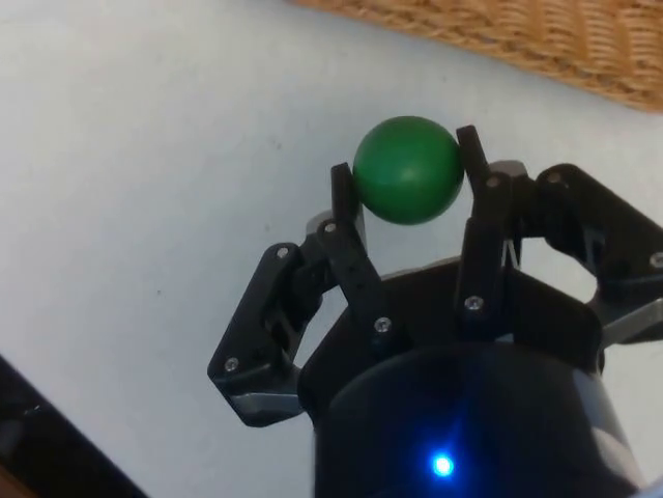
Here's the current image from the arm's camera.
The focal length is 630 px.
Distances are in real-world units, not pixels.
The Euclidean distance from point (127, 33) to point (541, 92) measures 245 mm.
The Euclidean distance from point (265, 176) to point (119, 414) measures 313 mm.
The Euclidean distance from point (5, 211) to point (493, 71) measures 354 mm.
